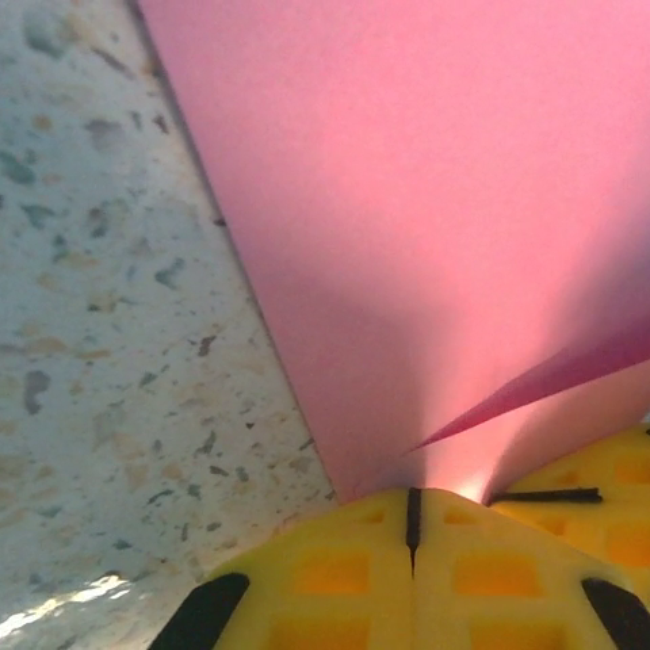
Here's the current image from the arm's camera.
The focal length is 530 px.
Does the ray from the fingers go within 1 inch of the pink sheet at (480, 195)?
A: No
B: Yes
A: No
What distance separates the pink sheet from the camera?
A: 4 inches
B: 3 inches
B: 3 inches
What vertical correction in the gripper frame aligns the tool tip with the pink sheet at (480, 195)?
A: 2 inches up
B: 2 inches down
A: 2 inches up
